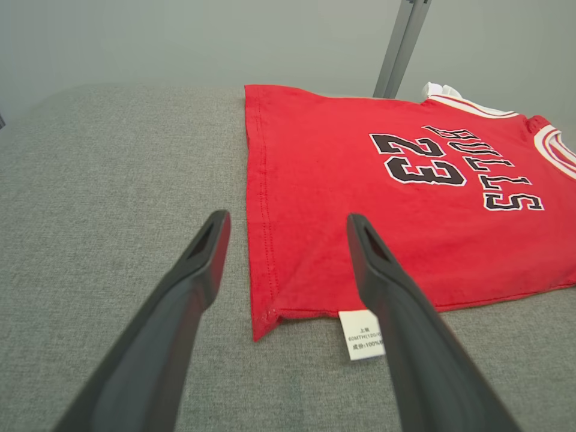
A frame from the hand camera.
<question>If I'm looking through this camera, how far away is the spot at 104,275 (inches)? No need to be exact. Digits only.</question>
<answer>7</answer>
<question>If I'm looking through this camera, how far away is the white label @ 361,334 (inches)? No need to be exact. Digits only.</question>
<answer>7</answer>
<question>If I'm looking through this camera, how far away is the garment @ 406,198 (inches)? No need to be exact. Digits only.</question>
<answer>11</answer>
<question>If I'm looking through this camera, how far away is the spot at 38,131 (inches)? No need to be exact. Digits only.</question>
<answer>12</answer>
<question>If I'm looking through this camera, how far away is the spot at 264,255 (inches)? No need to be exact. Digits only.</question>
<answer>8</answer>
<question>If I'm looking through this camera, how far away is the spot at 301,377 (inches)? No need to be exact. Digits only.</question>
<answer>7</answer>
